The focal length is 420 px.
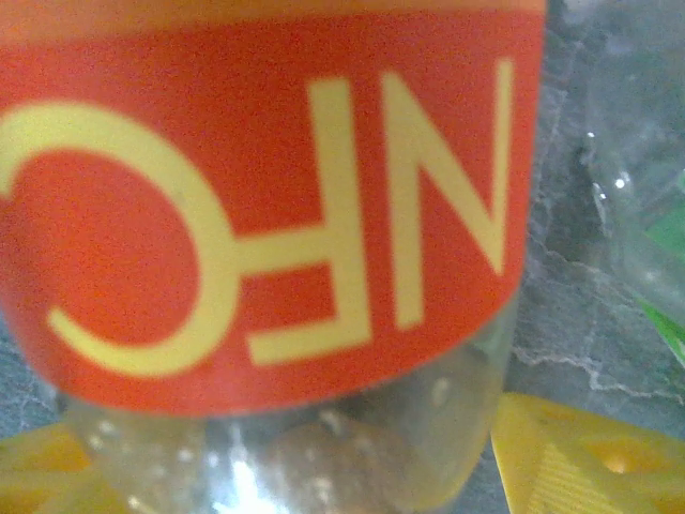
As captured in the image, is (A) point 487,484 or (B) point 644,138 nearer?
(B) point 644,138

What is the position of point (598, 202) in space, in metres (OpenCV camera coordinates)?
(0.050, -0.010, 0.083)

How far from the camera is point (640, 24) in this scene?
0.240ft

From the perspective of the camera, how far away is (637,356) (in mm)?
93

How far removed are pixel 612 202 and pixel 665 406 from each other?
53mm

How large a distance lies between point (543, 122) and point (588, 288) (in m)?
0.04

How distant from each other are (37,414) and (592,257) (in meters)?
0.13

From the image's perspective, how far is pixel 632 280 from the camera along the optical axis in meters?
0.09

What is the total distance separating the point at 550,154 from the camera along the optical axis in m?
0.08

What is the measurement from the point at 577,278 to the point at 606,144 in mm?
28

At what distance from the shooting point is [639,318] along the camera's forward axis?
0.297 feet

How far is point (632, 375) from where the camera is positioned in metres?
0.10

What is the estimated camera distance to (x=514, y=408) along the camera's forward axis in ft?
0.27

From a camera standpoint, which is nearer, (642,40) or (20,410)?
(642,40)

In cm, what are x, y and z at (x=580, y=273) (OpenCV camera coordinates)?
(4.9, 0.4, 8.7)

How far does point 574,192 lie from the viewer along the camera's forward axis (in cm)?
8.2

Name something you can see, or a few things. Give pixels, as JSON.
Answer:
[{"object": "orange-labelled bottle", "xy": [269, 205]}]
